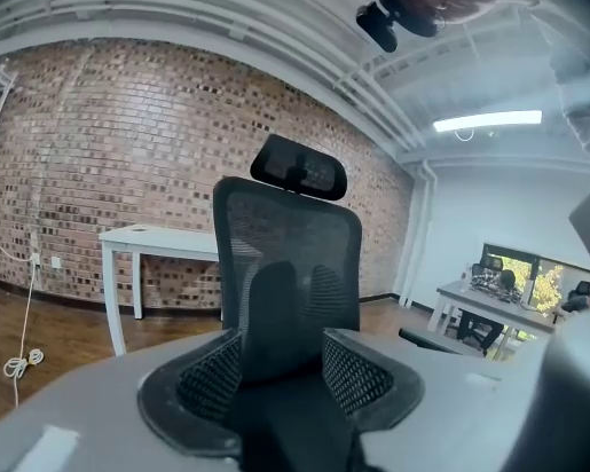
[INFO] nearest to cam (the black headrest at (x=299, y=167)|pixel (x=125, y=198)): black headrest at (x=299, y=167)
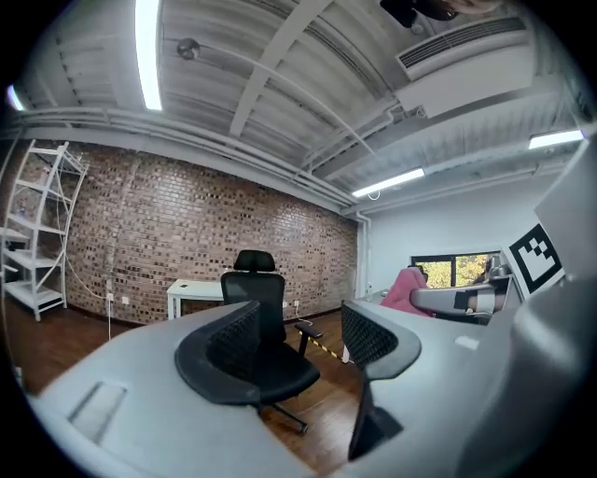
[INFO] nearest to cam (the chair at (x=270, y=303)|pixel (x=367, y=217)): chair at (x=270, y=303)
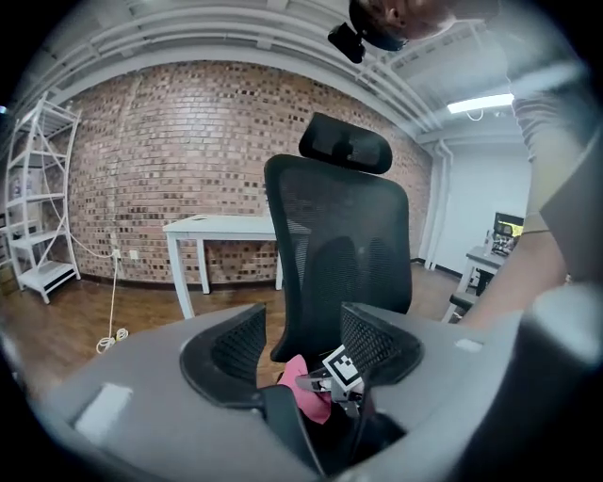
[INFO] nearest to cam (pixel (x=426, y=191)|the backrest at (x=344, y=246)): backrest at (x=344, y=246)
